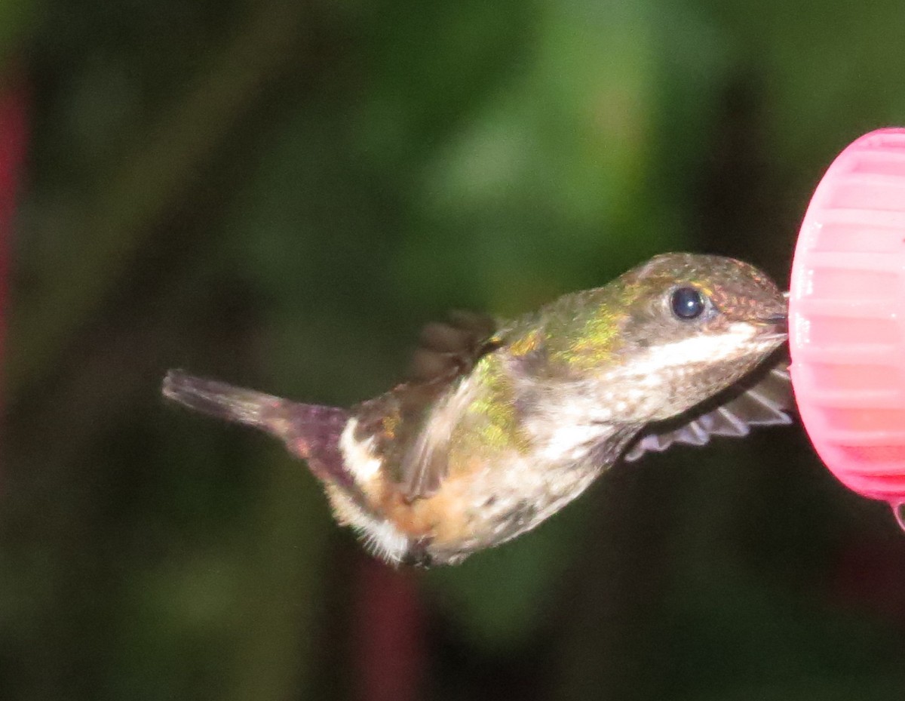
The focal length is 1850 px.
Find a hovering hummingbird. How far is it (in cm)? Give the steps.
Pixel: (534, 403)
Edges: (172, 398), (783, 330)
Span in pixels = √((783 − 172)² + (398 − 330)²) = 615 px
True span ≈ 6.5 cm
Distance from the camera = focal length × true span ÷ span in pixels = 1850 × 6.5 ÷ 615 = 19.6 cm
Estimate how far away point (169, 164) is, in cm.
26.7
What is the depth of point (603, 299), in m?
0.19
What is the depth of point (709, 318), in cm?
18.0
